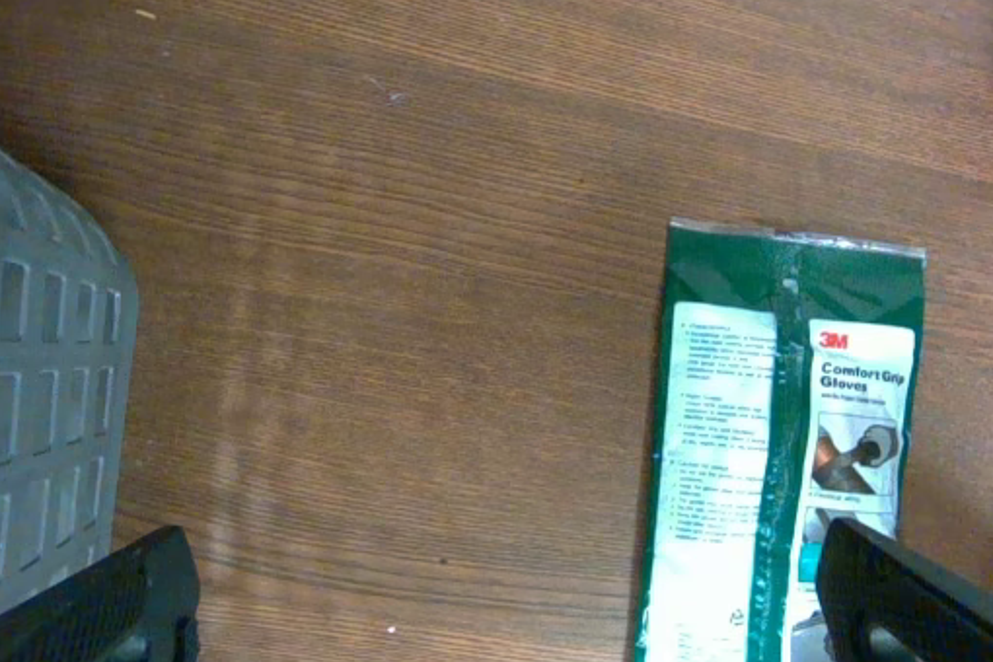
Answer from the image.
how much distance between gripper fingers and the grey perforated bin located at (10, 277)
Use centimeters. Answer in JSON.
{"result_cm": 19.5}
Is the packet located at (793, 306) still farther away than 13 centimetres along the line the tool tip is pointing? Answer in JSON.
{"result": true}
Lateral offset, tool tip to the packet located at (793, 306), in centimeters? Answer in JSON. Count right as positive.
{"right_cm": 14.7}
